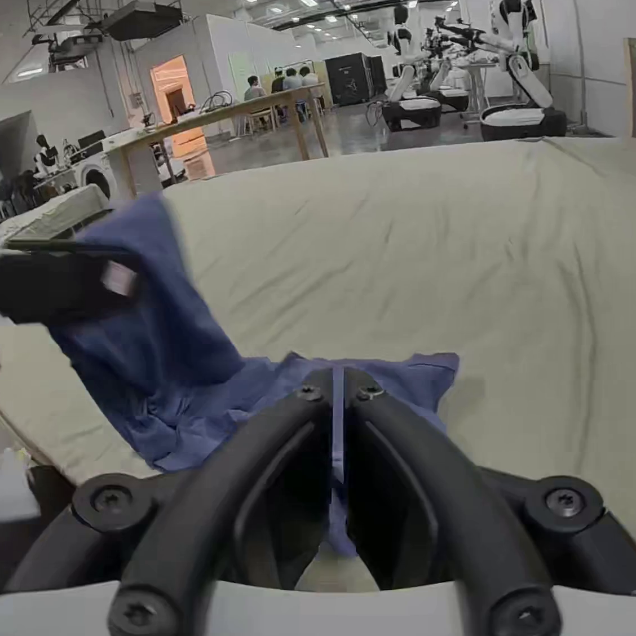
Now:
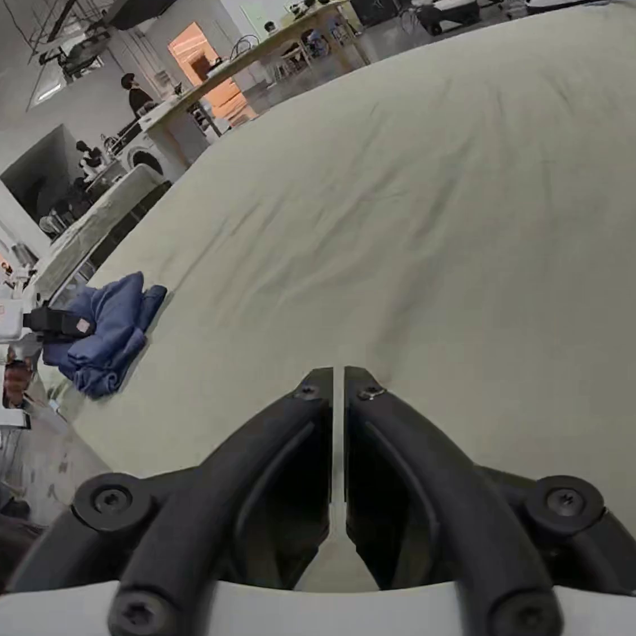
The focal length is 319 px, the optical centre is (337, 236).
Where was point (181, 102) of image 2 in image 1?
[149, 136]
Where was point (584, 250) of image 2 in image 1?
[388, 358]
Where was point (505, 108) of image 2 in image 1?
[390, 238]
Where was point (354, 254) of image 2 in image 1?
[243, 329]
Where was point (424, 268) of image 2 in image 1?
[283, 349]
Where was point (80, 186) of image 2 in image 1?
[28, 179]
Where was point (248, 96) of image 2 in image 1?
[209, 143]
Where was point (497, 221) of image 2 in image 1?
[340, 327]
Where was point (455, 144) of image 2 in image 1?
[341, 261]
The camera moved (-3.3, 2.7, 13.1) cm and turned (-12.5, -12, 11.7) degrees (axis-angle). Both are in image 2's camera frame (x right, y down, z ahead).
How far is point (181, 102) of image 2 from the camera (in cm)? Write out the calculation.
In image 1: (149, 136)
Lens distortion: too large to triangulate
Depth ≈ 198.9 cm
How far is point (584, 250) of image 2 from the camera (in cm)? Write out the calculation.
In image 1: (388, 358)
Lens distortion: too large to triangulate
Depth ≈ 17.3 cm
